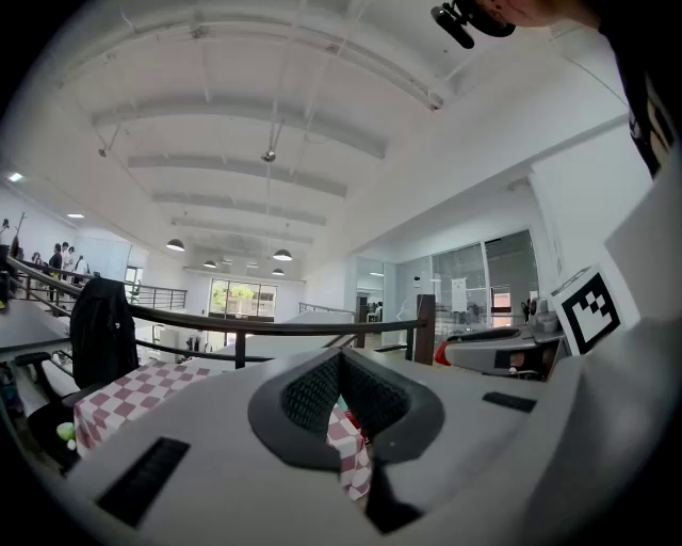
How far does point (258,214) lie from the point of view of this shot?
428 cm

What distance is point (472,295) from the camera at?
260 cm

How much farther from the camera is point (336,288) than point (384,231)?
186 cm

What's nearer the camera in this picture, point (340,189) or point (390,271)?
Point (340,189)

How long would a straight line from point (258,214) to point (340,189) be?
253 cm

Find the distance between point (444,273) and the camera.
322 cm

How far does point (384,231) sit from point (472,295)?
224 cm

